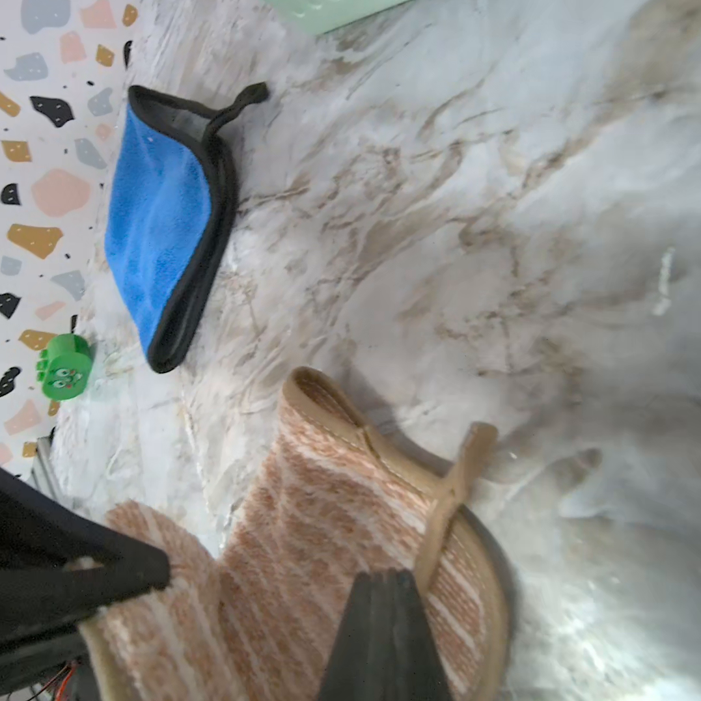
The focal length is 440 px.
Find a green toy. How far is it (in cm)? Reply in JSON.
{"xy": [65, 376], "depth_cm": 46.3}
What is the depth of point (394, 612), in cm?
8.0
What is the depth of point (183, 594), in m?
0.144
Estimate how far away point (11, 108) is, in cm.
51.8
